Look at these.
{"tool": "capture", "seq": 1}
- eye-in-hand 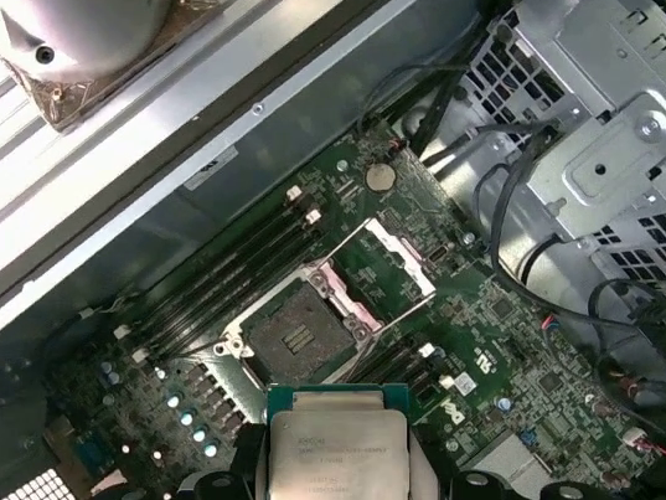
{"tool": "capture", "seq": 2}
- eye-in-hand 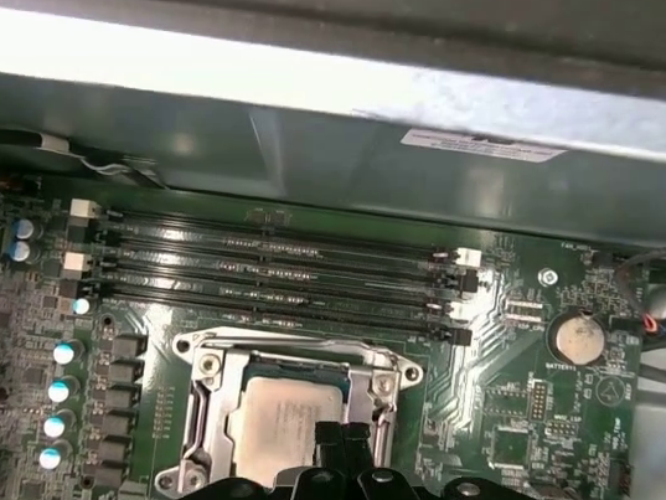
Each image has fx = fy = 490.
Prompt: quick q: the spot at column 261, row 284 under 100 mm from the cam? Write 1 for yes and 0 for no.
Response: 0

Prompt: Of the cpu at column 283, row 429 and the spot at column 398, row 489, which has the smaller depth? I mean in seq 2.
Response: spot at column 398, row 489

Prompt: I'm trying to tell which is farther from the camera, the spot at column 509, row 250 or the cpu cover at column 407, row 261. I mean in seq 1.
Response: spot at column 509, row 250

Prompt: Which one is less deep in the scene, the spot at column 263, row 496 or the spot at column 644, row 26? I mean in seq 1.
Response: spot at column 263, row 496

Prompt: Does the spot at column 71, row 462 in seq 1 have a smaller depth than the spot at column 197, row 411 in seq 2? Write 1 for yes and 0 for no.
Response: 0

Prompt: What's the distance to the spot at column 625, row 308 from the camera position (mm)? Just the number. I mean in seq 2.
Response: 211

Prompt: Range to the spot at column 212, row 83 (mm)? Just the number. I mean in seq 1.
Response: 373

